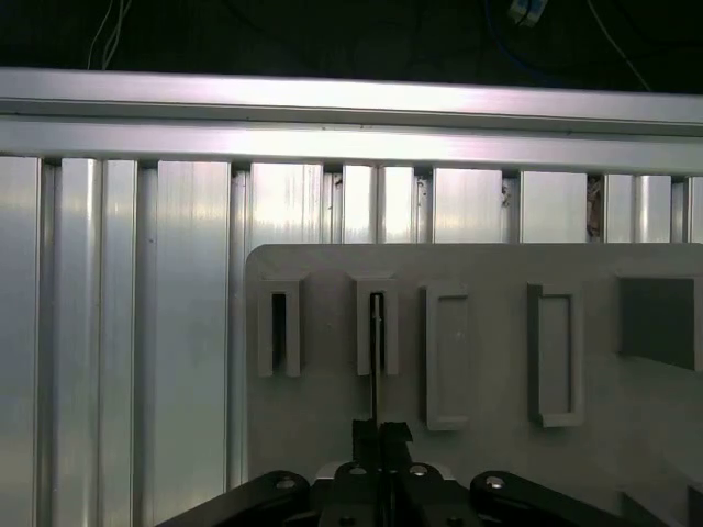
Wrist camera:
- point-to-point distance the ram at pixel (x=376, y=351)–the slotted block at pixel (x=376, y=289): 2.3 cm
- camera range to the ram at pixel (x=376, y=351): 16.1 cm
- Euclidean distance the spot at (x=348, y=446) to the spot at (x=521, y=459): 7.5 cm
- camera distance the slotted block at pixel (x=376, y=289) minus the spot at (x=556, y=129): -3.5 cm
